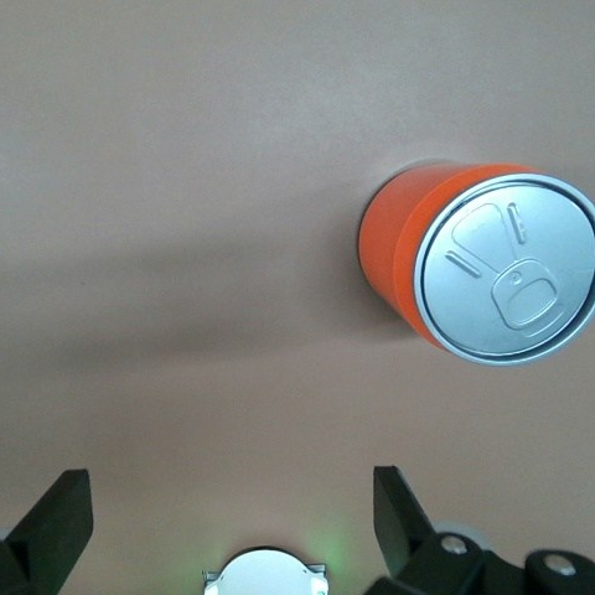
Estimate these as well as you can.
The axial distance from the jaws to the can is 0.239 m.
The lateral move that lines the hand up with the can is 0.199 m right.
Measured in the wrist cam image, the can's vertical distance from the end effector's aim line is 0.069 m up.
